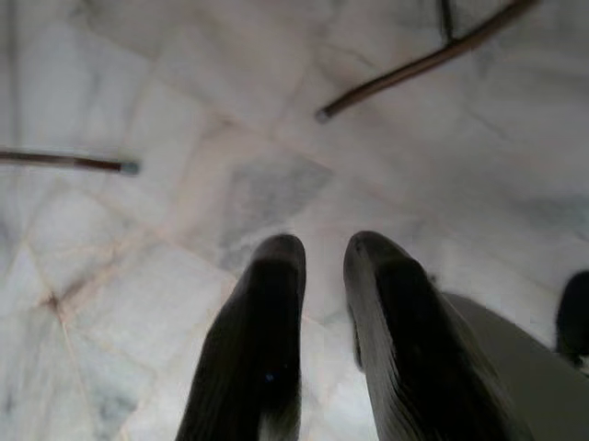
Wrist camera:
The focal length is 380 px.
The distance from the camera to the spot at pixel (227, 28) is 81 cm.
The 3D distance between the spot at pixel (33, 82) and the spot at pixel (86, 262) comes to 43 cm.
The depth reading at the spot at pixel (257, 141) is 73 cm.
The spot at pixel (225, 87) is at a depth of 78 cm.
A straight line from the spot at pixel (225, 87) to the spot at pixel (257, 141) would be 16 cm long.
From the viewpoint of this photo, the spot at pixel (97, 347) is 74 cm away.
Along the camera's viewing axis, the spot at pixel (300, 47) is 78 cm out.
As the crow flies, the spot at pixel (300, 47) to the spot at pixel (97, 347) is 74 cm.
